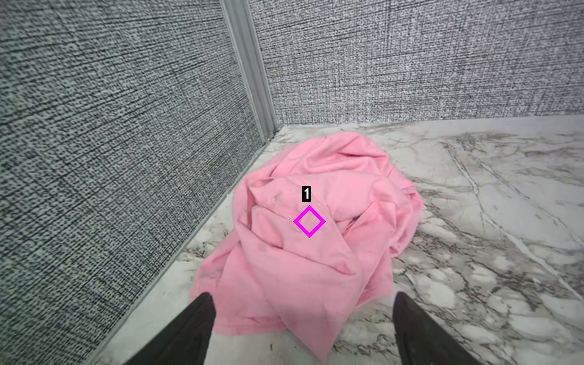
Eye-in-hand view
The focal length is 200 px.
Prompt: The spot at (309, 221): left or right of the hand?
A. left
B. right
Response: B

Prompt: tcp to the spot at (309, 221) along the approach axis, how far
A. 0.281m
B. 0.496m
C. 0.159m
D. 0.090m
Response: D

